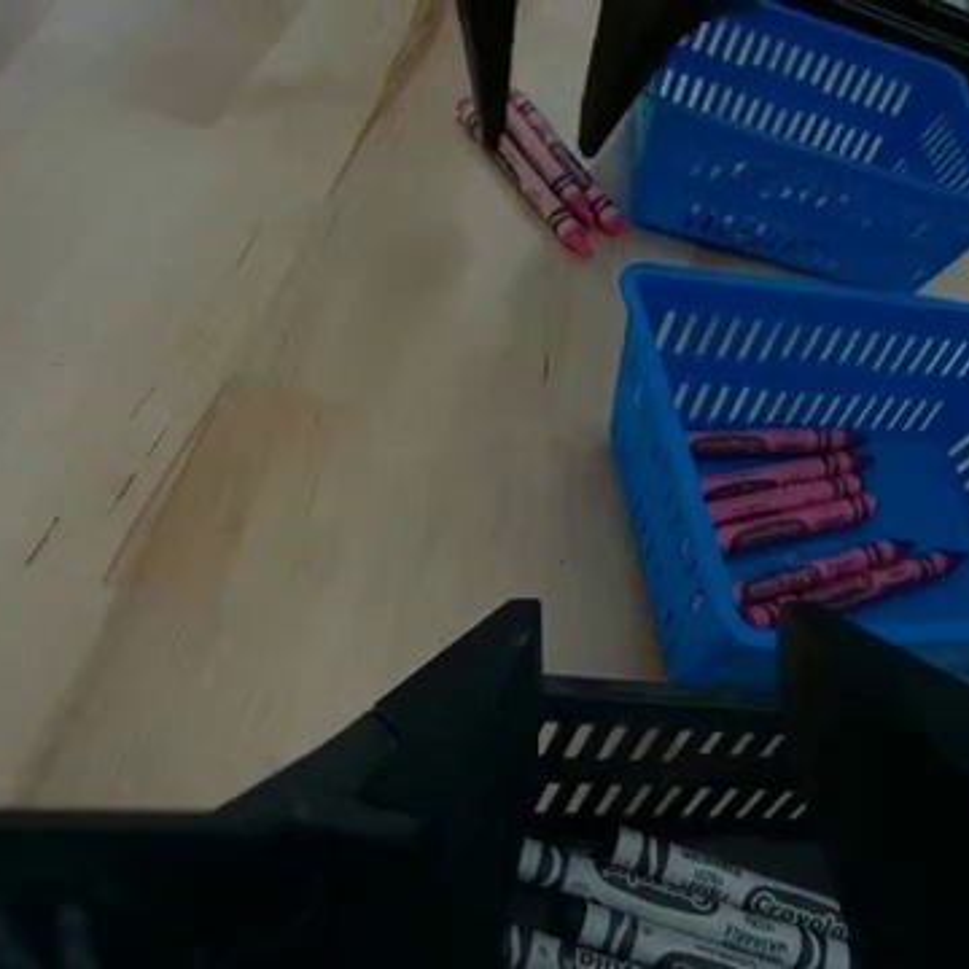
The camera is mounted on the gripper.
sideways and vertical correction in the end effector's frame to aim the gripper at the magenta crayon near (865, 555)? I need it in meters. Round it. right: 0.07 m / down: 0.05 m
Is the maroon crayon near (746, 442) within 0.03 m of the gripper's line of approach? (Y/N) N
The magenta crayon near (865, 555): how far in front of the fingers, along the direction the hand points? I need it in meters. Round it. 0.15 m
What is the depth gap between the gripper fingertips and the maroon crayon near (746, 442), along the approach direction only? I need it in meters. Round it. 0.17 m
